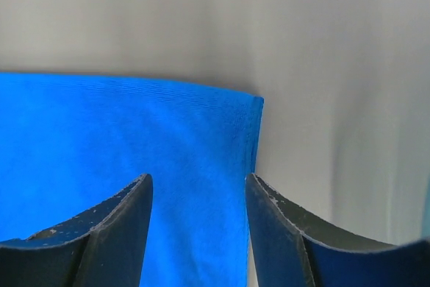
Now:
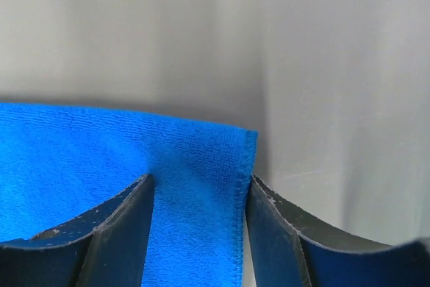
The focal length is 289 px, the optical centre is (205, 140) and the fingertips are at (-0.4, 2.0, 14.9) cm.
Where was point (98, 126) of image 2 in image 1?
[138, 92]
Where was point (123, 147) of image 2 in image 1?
[157, 107]
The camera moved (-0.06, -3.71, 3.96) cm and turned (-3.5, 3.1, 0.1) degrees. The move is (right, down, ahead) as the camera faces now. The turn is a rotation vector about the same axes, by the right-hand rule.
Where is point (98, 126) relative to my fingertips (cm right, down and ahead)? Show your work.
Same point in image 1: (138, 92)
Lens distortion: small
Corrected for the turn = (138, 92) rotated by (3.5, -3.1, -0.1) degrees = (120, 73)
Shift in y = 73 − 126 = -53 px
Pixels from centre = 73 − 140 = -67 px
Depth = (focal length × move down − pixels from centre × move ahead) ÷ shift = (289 × (-3.71) − (-67) × 3.96) ÷ (-53) = (-1072.19 − (-265.32)) ÷ (-53) = -806.87 ÷ (-53) = 15.2 cm
Right of the camera = (x − centre x) × depth ÷ focal length = (98 − 205) × 15.2 ÷ 289 = -5.6 cm
Down from the camera = (y − centre y) × depth ÷ focal length = (126 − 140) × 15.2 ÷ 289 = -0.7 cm
Offset = (right, down, depth) − fingertips = (-5.6, -0.7, 15.2) − (-0.4, 2.0, 14.9) = (-5.2, -2.7, 0.3) cm
Would closing now pinch that exact spot? no
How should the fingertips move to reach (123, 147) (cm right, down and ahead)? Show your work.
Same point in image 1: (157, 107)
Lens distortion: small
Corrected for the turn = (157, 107) rotated by (3.5, -3.1, -0.1) degrees = (140, 89)
Shift in y = 89 − 147 = -58 px
Pixels from centre = 89 − 140 = -51 px
Depth = (focal length × move down − pixels from centre × move ahead) ÷ shift = (289 × (-3.71) − (-51) × 3.96) ÷ (-58) = (-1072.19 − (-201.96)) ÷ (-58) = -870.23 ÷ (-58) = 15.0 cm
Right of the camera = (x − centre x) × depth ÷ focal length = (123 − 205) × 15.0 ÷ 289 = -4.3 cm
Down from the camera = (y − centre y) × depth ÷ focal length = (147 − 140) × 15.0 ÷ 289 = 0.4 cm
Offset = (right, down, depth) − fingertips = (-4.3, 0.4, 15.0) − (-0.4, 2.0, 14.9) = (-3.9, -1.6, 0.1) cm
Would closing now pinch that exact spot? maybe
